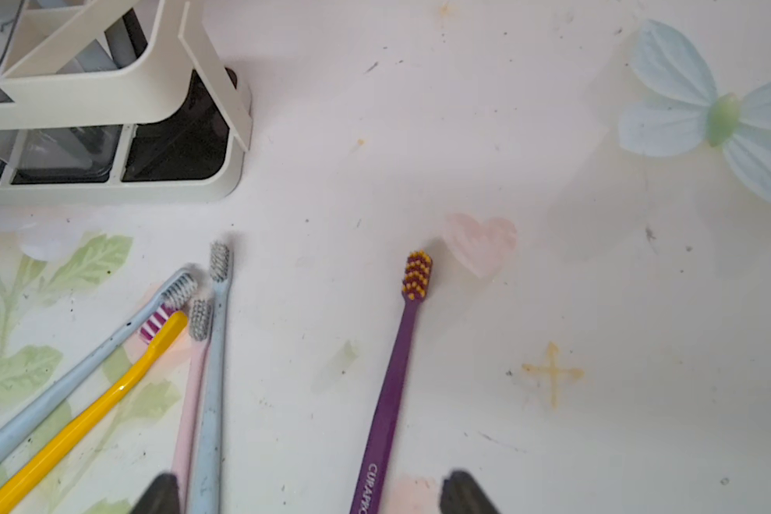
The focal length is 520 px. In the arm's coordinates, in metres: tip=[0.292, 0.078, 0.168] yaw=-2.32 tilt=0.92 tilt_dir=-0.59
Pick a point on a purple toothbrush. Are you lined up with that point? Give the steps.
Purple toothbrush: at (385, 420)
Spot straight below the gripper: (386, 474)
Error right in the picture ≈ 0.001 m
Error up in the picture ≈ 0.021 m
Picture right, in the arm's axes = (cos(yaw), sin(yaw)) = (cos(-2.32), sin(-2.32)) = (-0.681, -0.732)
Picture up, in the arm's axes = (-sin(yaw), cos(yaw)) = (0.732, -0.681)
Move = error right × picture right + error up × picture up = 0.001 × (-0.681, -0.732) + 0.021 × (0.732, -0.681) = (0.015, -0.015) m
Goal = tip + move = (0.292, 0.078) + (0.015, -0.015) = (0.307, 0.063) m
Distance to move = √(0.015² + (-0.015)²) = 0.021 m
Lined up (within 0.02 m)? 0.021 ≥ 0.02, so no
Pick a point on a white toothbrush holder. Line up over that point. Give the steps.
White toothbrush holder: at (92, 94)
Spot straight below the gripper: (386, 474)
Error right in the picture ≈ -0.112 m
Error up in the picture ≈ 0.140 m
Picture right, in the arm's axes = (cos(yaw), sin(yaw)) = (cos(-2.32), sin(-2.32)) = (-0.681, -0.732)
Picture up, in the arm's axes = (-sin(yaw), cos(yaw)) = (0.732, -0.681)
Move = error right × picture right + error up × picture up = -0.112 × (-0.681, -0.732) + 0.140 × (0.732, -0.681) = (0.179, -0.013) m
Goal = tip + move = (0.292, 0.078) + (0.179, -0.013) = (0.471, 0.065) m
Distance to move = √(0.179² + (-0.013)²) = 0.179 m
Already lined up (within 0.02 m)? 0.179 ≥ 0.02, so no
